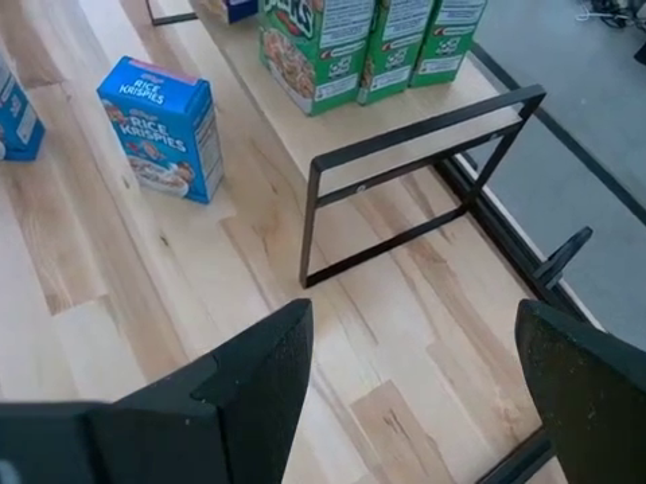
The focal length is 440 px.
### Do you know how far the fingertips are from the green box near column 400, row 24?
1. 13.5 centimetres
2. 43.4 centimetres
3. 24.3 centimetres
3. 24.3 centimetres

### What is the distance that the fingertips are from the blue cereal box near column 158, row 101?
1. 31.1 centimetres
2. 11.9 centimetres
3. 19.3 centimetres
1. 31.1 centimetres

